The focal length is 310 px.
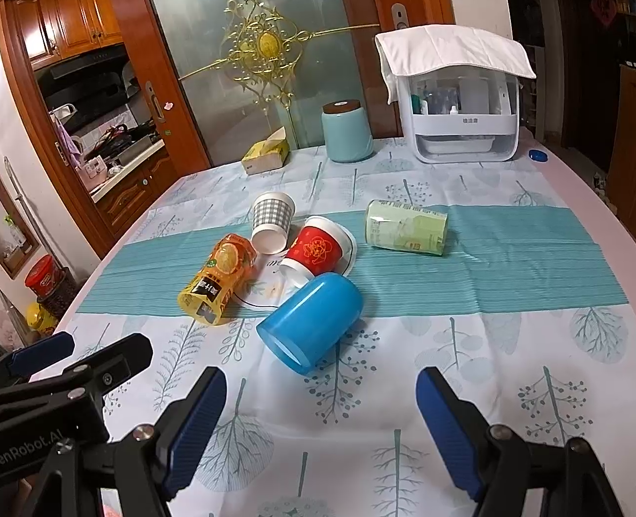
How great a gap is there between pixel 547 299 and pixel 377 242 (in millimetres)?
236

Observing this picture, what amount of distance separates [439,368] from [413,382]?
1.19 inches

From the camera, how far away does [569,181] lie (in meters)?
0.463

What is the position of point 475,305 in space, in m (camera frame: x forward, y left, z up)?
(0.311, -0.180, -0.050)

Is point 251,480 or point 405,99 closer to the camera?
point 251,480

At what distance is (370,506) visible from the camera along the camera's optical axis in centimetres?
18.0

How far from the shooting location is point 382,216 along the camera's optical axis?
37.8 centimetres

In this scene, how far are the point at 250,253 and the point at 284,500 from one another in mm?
319

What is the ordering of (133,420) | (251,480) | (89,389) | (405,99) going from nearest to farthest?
(89,389) < (251,480) < (133,420) < (405,99)

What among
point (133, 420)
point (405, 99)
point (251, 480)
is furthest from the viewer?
point (405, 99)

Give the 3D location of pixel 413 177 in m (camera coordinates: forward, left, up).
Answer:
(0.563, -0.186, 0.162)

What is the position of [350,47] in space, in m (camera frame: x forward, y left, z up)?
(0.667, -0.084, 0.572)

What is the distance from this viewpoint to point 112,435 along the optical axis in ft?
0.881

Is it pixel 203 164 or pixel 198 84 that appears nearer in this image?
pixel 198 84

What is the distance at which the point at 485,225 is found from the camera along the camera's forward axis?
412 millimetres

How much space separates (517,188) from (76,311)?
3.070 feet

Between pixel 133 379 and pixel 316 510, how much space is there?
0.296m

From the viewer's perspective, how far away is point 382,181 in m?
0.575

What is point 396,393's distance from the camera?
10.17 inches

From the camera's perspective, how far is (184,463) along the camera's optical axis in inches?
2.59

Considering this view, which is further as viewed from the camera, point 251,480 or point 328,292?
point 328,292

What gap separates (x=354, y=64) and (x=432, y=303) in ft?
2.268

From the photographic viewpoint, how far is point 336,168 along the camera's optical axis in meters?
0.670
